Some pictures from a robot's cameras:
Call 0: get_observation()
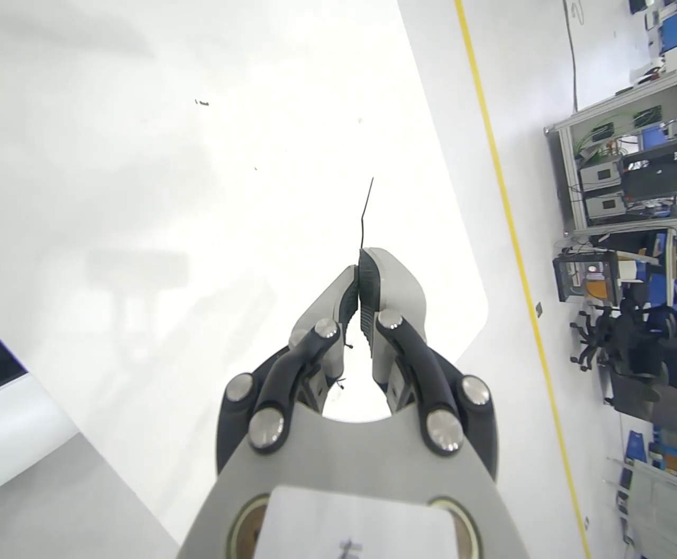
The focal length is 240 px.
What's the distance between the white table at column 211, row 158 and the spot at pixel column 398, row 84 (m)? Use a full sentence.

The white table at column 211, row 158 and the spot at pixel column 398, row 84 sit about 0.33 meters from each other.

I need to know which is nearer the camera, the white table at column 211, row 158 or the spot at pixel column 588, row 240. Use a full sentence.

In the comparison between the white table at column 211, row 158 and the spot at pixel column 588, row 240, the closer to the camera is the white table at column 211, row 158.

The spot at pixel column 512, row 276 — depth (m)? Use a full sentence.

From the lens, the spot at pixel column 512, row 276 is about 2.00 meters away.

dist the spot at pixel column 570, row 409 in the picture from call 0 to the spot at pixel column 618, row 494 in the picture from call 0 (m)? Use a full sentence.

The distance of the spot at pixel column 570, row 409 in the picture from call 0 from the spot at pixel column 618, row 494 in the picture from call 0 is about 2.16 meters.

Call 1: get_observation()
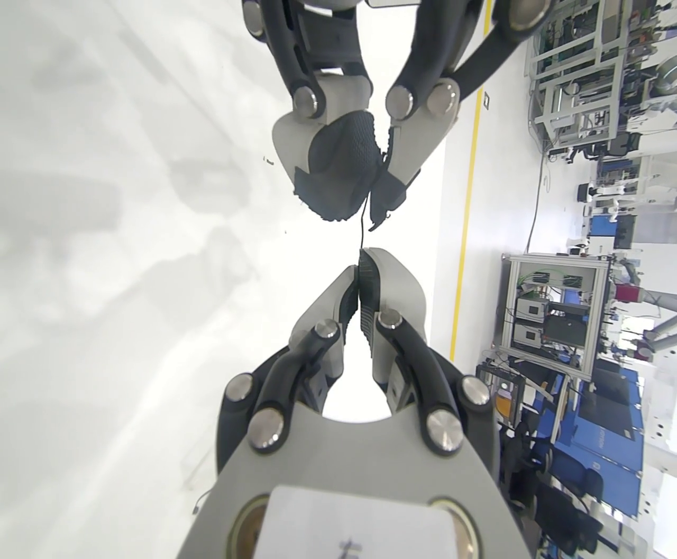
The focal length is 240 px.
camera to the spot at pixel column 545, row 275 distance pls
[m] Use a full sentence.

The spot at pixel column 545, row 275 sits 2.74 meters from the camera.

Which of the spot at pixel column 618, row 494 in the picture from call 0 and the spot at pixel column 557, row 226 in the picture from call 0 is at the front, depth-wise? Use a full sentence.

Between the spot at pixel column 618, row 494 in the picture from call 0 and the spot at pixel column 557, row 226 in the picture from call 0, the one closer to the camera is the spot at pixel column 557, row 226 in the picture from call 0.

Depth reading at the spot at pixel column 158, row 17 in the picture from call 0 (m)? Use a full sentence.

The spot at pixel column 158, row 17 in the picture from call 0 sits 0.23 meters from the camera.

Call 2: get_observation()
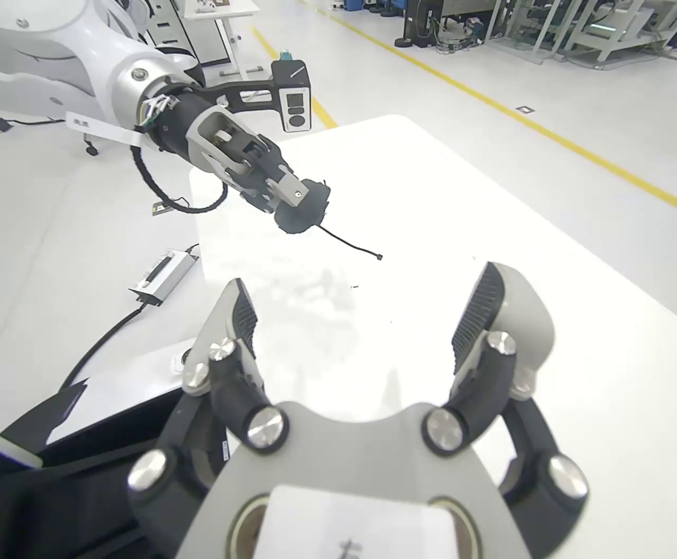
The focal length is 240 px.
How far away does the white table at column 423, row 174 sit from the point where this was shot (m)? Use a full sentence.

The camera is separated from the white table at column 423, row 174 by 0.52 meters.

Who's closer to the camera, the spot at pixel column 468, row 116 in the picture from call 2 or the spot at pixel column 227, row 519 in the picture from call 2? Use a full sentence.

Between the spot at pixel column 468, row 116 in the picture from call 2 and the spot at pixel column 227, row 519 in the picture from call 2, the one more in the foreground is the spot at pixel column 227, row 519 in the picture from call 2.

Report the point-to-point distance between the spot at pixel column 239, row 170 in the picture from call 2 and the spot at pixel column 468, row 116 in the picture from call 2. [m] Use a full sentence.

A straight line from the spot at pixel column 239, row 170 in the picture from call 2 to the spot at pixel column 468, row 116 in the picture from call 2 would be 2.51 meters long.

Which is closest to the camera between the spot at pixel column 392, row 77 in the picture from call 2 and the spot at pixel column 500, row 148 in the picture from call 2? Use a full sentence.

Looking at the spot at pixel column 392, row 77 in the picture from call 2 and the spot at pixel column 500, row 148 in the picture from call 2, the camera sits closer to the spot at pixel column 500, row 148 in the picture from call 2.

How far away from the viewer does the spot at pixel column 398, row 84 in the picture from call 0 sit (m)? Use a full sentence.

The camera is separated from the spot at pixel column 398, row 84 in the picture from call 0 by 0.41 meters.

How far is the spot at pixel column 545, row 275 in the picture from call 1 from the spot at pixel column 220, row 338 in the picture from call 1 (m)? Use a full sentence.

The segment joining the spot at pixel column 545, row 275 in the picture from call 1 and the spot at pixel column 220, row 338 in the picture from call 1 has a length of 3.41 meters.

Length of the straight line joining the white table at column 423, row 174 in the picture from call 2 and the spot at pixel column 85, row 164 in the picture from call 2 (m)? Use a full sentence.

distance from the white table at column 423, row 174 in the picture from call 2 to the spot at pixel column 85, row 164 in the picture from call 2 is roughly 2.52 meters

